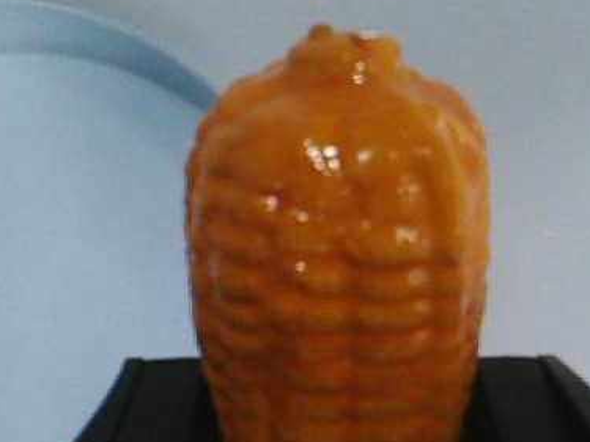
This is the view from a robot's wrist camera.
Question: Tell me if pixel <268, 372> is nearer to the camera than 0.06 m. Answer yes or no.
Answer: No.

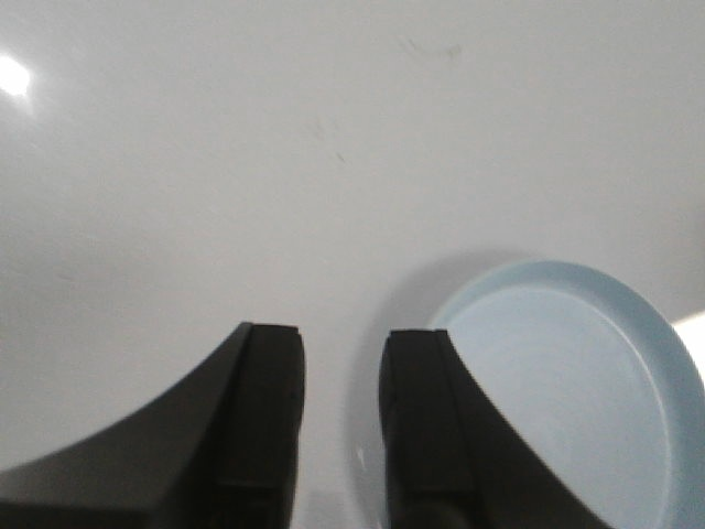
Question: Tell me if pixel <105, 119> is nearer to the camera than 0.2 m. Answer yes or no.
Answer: No.

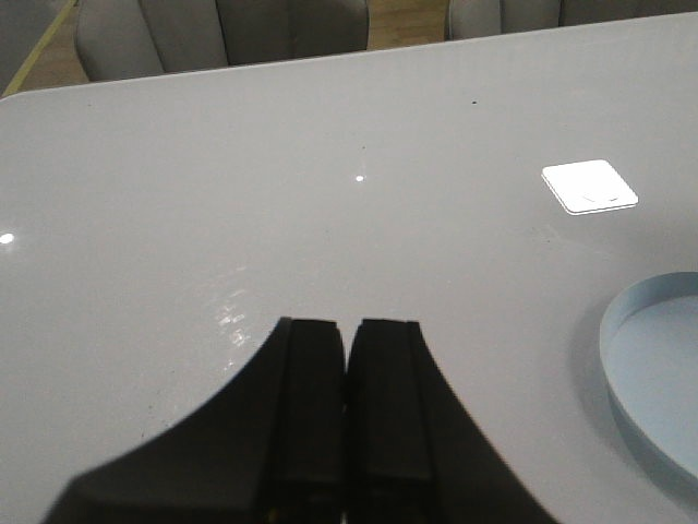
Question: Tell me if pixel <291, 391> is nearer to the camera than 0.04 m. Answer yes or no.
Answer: No.

